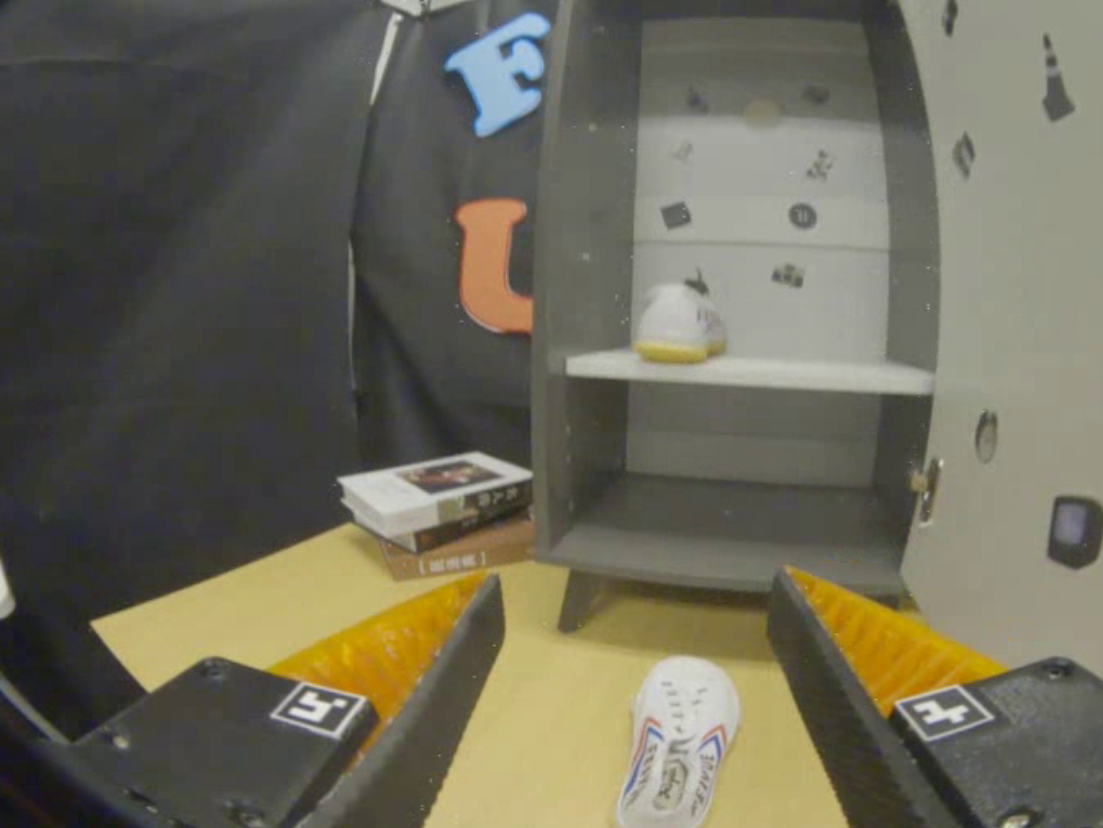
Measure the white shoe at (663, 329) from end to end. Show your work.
True size ≈ 8.0 cm
Endpoints: (634, 339), (716, 311)
Apparent size = √((716 - 634)² + (339 - 311)²) = 87 px
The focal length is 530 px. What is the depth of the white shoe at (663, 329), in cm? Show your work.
Distance = focal length × true size / apparent size = 530 × 8.0 / 87 = 48.7 cm
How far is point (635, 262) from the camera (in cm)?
71.1
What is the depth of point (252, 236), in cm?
81.0
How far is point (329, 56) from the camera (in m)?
0.848
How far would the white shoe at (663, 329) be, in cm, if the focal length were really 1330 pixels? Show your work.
Distance = focal length × true size / apparent size = 1330 × 8.0 / 87 = 122.3 cm
